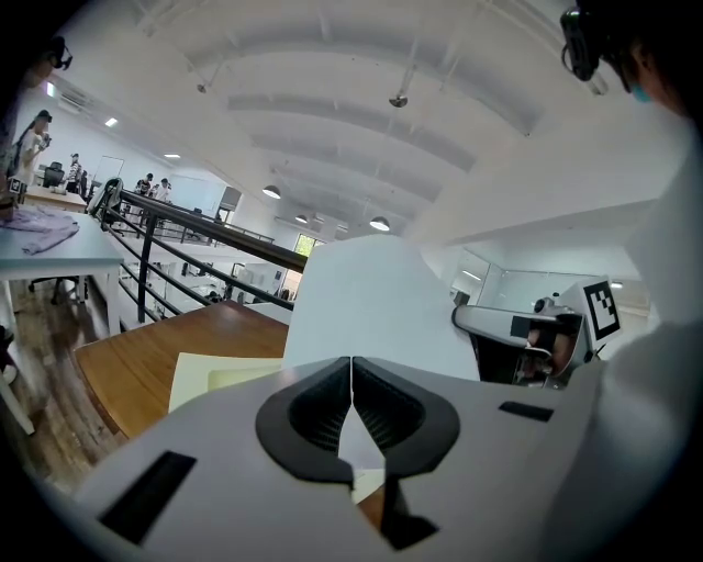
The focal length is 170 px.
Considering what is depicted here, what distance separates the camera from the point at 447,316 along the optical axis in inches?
6.67

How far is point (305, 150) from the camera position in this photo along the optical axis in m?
3.384

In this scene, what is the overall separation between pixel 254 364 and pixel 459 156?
3784 millimetres

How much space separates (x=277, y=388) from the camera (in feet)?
0.206

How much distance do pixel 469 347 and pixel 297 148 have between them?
477.1 cm

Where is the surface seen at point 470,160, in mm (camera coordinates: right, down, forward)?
(2183, -2144, 2231)

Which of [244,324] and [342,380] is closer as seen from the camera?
[342,380]

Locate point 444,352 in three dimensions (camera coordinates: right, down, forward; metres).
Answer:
(0.098, 0.078, 0.151)

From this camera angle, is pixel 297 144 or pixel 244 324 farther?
pixel 297 144

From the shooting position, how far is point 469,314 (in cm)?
13.9

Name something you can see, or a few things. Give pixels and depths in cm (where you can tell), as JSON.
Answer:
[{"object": "sheet", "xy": [368, 303]}, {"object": "folder", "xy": [209, 378], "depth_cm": 20.3}]

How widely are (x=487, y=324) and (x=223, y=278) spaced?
0.932 m

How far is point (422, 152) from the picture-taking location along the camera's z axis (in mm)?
2530

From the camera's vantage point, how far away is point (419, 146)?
2.447 m

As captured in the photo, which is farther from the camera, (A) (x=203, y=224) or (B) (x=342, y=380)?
(A) (x=203, y=224)

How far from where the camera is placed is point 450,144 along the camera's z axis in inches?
83.66

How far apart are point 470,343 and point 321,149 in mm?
4445

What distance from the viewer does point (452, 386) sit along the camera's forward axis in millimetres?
60
